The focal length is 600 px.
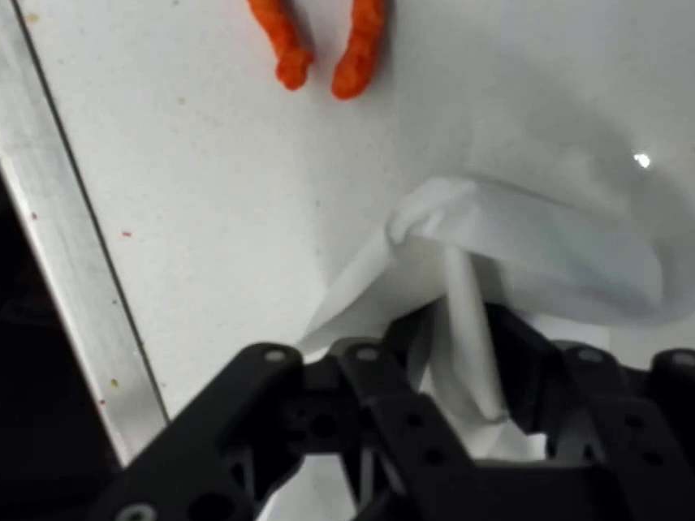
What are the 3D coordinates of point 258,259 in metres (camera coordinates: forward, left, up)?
(0.159, 0.024, 0.000)

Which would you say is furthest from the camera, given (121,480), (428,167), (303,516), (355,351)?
(303,516)

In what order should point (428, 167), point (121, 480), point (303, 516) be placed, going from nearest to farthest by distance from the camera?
point (121, 480) < point (428, 167) < point (303, 516)

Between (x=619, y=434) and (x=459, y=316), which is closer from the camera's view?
(x=619, y=434)

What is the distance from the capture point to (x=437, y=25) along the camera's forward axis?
0.143m

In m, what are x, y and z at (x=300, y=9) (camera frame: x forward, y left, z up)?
(0.140, 0.011, 0.059)

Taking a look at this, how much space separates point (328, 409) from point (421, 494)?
0.041 meters

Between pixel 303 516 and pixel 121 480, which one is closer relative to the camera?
pixel 121 480

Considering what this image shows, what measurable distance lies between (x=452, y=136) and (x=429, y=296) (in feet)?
0.134

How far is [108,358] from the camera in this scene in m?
0.164

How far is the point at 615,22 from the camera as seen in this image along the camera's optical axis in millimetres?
146

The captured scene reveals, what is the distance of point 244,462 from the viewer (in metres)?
0.108

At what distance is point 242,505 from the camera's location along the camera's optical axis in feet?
0.320

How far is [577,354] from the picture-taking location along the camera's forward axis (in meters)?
0.132

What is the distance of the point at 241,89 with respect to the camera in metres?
0.145

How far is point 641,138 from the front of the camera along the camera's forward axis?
0.511ft

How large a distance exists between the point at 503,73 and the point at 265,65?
2.30 inches

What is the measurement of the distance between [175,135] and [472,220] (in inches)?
2.97

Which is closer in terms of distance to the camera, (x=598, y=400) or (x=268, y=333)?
(x=598, y=400)

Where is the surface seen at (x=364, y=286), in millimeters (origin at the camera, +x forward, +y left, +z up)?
(150, -4, -6)

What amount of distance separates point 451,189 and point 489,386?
0.159 feet

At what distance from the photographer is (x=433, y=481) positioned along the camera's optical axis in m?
0.082

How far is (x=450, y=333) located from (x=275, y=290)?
48mm
